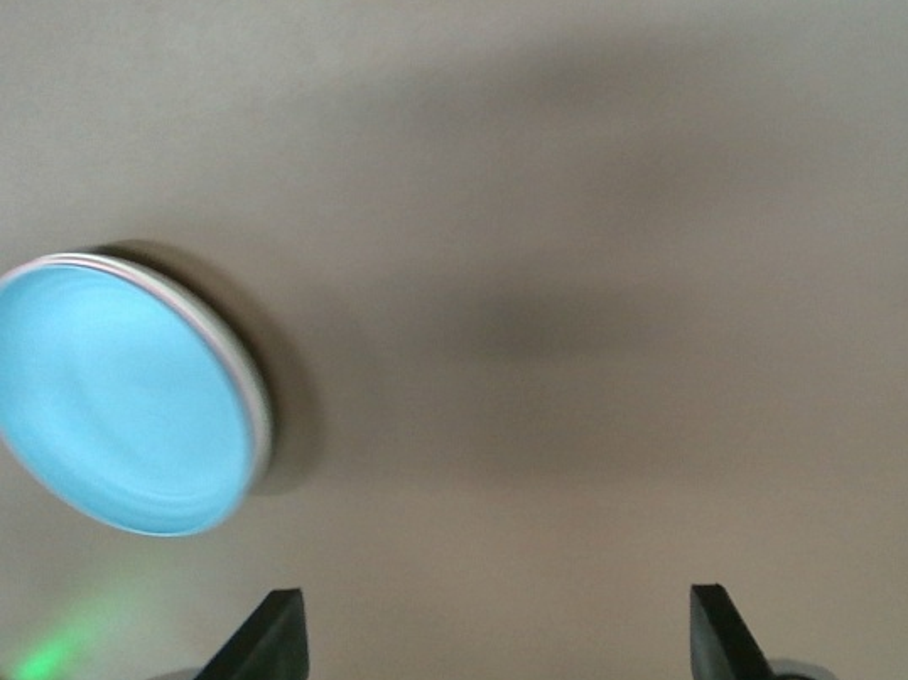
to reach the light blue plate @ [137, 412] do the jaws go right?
no
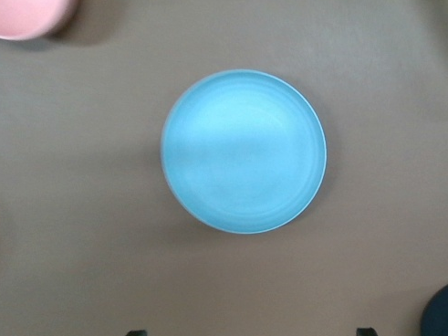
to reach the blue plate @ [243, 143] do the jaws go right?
no
